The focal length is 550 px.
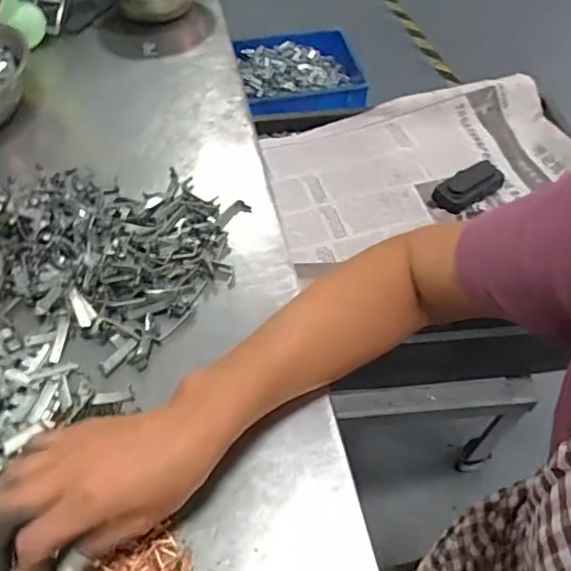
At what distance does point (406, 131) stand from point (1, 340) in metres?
0.649

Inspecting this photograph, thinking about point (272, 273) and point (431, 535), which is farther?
point (431, 535)

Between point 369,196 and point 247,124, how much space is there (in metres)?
0.255

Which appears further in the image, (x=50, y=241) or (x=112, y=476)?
(x=50, y=241)

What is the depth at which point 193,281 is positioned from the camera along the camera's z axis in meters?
0.450

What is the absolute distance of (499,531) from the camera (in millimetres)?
451

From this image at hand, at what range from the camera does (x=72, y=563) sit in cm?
30.3

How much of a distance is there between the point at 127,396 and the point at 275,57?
145.0 centimetres

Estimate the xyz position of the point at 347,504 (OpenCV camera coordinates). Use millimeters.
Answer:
(38, 137, 348)

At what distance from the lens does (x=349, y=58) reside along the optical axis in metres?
1.763

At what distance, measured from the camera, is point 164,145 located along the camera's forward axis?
1.903ft

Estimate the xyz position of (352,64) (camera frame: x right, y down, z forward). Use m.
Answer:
(0.213, -0.700, 1.732)

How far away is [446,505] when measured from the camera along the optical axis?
1.027m

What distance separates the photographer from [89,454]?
1.010ft

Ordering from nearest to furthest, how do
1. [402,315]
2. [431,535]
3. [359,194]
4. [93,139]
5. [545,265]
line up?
[545,265] < [402,315] < [93,139] < [359,194] < [431,535]

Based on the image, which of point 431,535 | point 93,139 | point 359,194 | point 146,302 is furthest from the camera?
point 431,535

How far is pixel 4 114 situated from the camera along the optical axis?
587 millimetres

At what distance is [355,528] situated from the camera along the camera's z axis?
0.342 meters

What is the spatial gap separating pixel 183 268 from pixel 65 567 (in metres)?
0.228

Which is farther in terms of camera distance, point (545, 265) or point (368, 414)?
point (368, 414)

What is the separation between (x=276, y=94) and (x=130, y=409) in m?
1.347

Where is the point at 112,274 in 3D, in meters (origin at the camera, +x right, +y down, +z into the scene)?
(-0.137, -0.009, 0.436)

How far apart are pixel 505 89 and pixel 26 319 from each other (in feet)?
2.534
